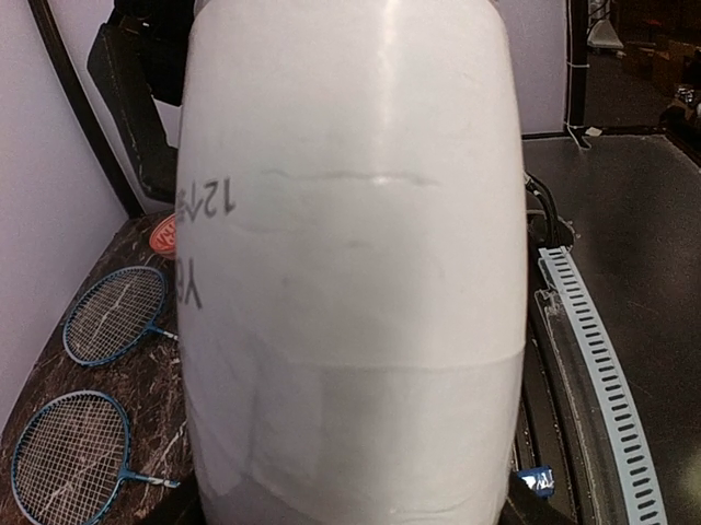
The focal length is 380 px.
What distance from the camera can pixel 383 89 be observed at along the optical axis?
44 millimetres

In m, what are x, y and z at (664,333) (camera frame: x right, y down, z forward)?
(0.352, 0.075, 0.299)

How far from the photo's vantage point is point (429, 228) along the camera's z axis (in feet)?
0.15

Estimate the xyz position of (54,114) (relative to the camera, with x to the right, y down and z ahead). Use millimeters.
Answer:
(-610, -318, 592)

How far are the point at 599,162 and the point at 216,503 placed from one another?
73.1cm

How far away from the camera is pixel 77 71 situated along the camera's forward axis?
0.62 metres

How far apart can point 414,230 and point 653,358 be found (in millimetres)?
405

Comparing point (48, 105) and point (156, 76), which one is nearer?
point (156, 76)

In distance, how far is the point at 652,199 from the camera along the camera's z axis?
449 mm

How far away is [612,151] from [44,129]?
3.712 ft

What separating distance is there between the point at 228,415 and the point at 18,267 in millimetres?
725

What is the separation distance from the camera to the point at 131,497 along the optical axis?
0.200 feet

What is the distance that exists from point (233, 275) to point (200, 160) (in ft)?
0.06

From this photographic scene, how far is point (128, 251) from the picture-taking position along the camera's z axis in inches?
26.38

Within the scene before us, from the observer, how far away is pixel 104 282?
0.61 metres

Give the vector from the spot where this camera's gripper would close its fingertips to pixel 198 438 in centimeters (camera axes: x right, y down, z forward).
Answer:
(-2.7, -2.4, -3.5)

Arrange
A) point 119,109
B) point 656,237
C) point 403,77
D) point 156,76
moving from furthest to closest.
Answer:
point 656,237
point 156,76
point 119,109
point 403,77

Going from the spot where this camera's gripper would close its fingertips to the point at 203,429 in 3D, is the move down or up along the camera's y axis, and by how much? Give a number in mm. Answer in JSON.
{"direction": "up", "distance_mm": 26}

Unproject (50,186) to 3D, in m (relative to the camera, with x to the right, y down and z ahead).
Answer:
(-0.588, -0.157, 0.593)

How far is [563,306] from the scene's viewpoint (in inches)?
14.37

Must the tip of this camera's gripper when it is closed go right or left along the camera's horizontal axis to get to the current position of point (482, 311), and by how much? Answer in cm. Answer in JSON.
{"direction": "right", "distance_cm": 1.7}

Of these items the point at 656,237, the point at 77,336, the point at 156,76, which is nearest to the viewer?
the point at 156,76

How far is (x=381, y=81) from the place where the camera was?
4.4cm

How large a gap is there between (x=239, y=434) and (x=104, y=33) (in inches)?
5.04

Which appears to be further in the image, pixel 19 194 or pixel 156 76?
pixel 19 194

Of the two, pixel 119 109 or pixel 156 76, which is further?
pixel 156 76

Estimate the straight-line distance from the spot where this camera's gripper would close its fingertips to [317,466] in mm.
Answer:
53
